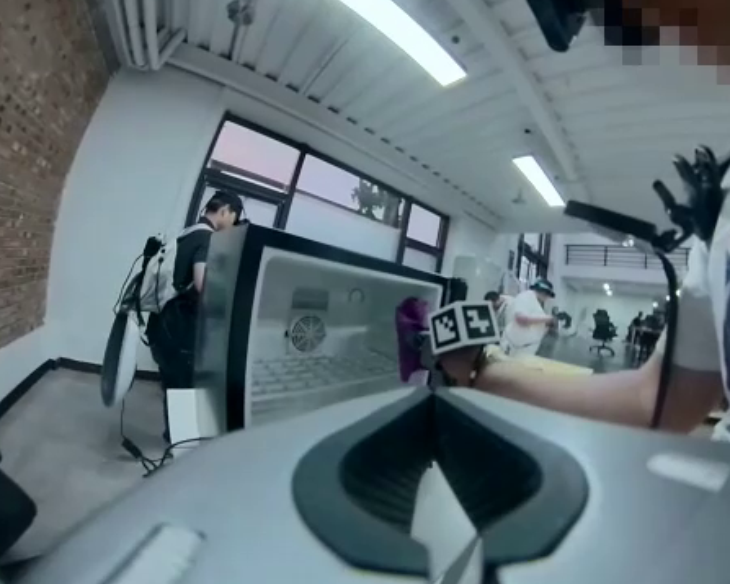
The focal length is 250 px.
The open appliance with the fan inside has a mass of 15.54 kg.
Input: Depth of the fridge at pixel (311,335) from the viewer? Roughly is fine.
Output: Approximately 0.5 metres.
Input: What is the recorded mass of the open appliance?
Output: The recorded mass of the open appliance is 15.54 kg.
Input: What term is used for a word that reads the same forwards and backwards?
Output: Such a word is called a palindrome.
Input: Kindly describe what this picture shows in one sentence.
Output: The picture is a wide-angle view of a bright indoor workspace in which an arm extends beside an open, box-like appliance with a fan inside, while other people stand in the background.
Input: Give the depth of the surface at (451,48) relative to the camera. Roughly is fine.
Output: Somewhere near 1.1 metres.
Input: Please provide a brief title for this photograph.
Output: Open Appliance in a Bright Workspace
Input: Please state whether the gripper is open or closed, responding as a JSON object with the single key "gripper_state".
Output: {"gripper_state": "closed"}
